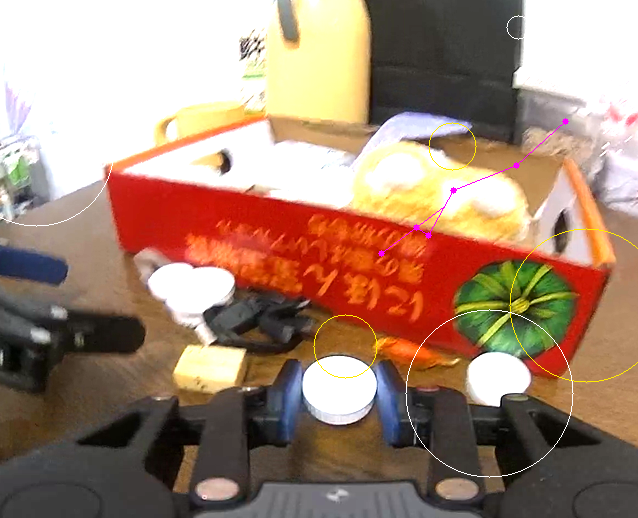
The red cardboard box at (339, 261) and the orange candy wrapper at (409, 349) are 5.8 cm apart.
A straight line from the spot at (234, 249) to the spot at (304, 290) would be 5.0 cm long.
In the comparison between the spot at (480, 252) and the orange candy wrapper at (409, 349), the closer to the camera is the spot at (480, 252).
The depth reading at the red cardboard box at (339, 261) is 20.9 cm.
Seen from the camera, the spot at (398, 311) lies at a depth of 20.8 cm.
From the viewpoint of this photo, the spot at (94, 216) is 37.8 cm away.
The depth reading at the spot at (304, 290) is 23.0 cm.
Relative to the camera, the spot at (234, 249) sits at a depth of 24.1 cm.
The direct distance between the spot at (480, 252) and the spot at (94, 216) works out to 37.0 cm.
